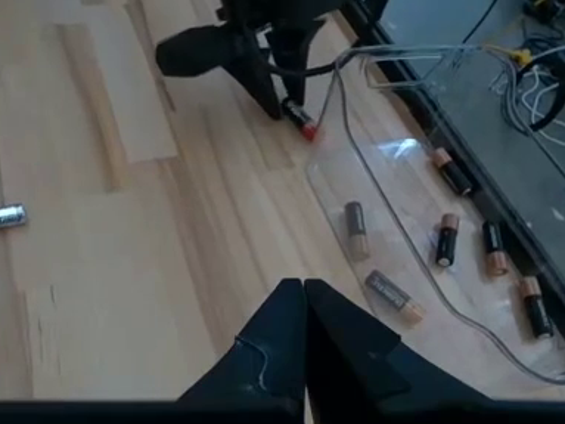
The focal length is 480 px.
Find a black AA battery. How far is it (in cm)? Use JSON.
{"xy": [458, 180], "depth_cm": 43.6}
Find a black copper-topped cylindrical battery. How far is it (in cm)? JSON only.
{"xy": [450, 220], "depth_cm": 41.1}
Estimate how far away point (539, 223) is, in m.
0.42
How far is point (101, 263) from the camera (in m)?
0.33
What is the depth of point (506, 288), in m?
0.39
